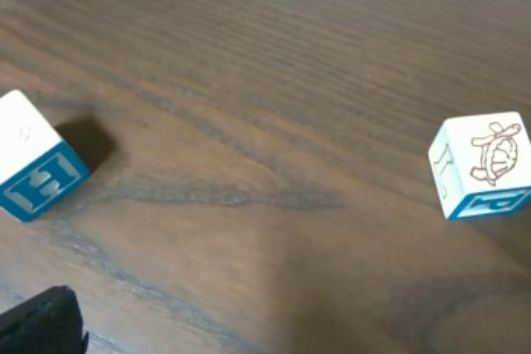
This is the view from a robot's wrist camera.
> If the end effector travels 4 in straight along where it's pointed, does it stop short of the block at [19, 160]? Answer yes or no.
No.
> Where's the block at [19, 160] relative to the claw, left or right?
Left.
